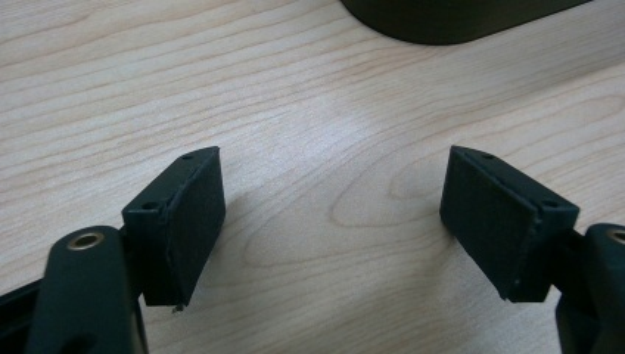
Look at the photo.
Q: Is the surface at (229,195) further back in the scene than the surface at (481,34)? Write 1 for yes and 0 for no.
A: 0
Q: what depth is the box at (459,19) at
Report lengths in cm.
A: ~12.2 cm.
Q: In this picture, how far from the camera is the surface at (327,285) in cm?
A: ~9.3 cm.
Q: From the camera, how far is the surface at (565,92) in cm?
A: ~12.5 cm.
